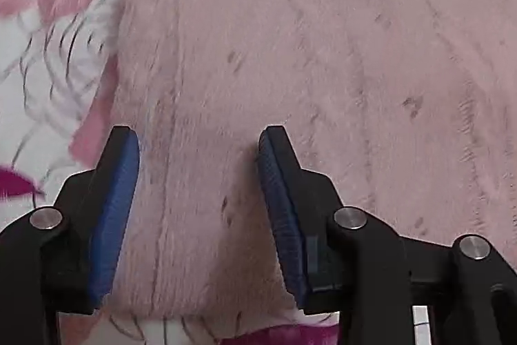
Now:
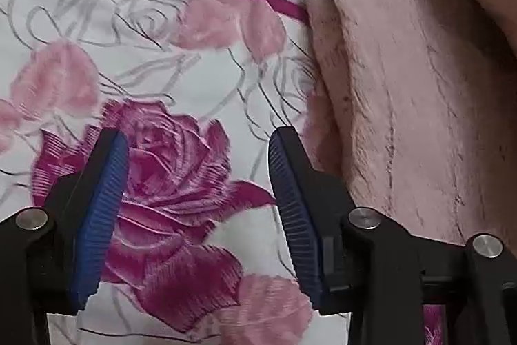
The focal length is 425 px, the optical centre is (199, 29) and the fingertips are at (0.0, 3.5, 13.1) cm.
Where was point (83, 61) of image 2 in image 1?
out of view
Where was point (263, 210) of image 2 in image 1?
[21, 201]
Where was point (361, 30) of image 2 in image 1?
out of view
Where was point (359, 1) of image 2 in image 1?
out of view
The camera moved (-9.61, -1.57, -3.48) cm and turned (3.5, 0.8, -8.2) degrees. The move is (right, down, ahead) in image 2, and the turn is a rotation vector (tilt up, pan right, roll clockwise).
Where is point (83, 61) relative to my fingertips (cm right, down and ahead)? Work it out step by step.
Same point in image 1: out of view, so can't triangulate
Depth by eye ~ 18.8 cm
Right of the camera = (x - centre x) * depth / focal length = (83 - 199) * 18.8 / 425 = -5.1 cm
Down from the camera = (y - centre y) * depth / focal length = (61 - 29) * 18.8 / 425 = 1.4 cm
Offset = (right, down, depth) - fingertips = (-5.1, 1.4, 18.8) - (0.0, 3.5, 13.1) = (-5.1, -2.1, 5.7) cm
Would the fingertips close on that exact spot? no
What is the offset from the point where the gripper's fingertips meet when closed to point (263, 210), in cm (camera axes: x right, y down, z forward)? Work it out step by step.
Same point in image 1: (21, 201)
Lens distortion: too large to triangulate
Depth by eye ~ 15.9 cm
Right of the camera ~ 2.6 cm
Down from the camera ~ 7.3 cm
Offset = (right, down, depth) - fingertips = (2.6, 7.3, 15.9) - (0.0, 3.5, 13.1) = (2.6, 3.8, 2.8) cm
Would the fingertips close on that exact spot? no
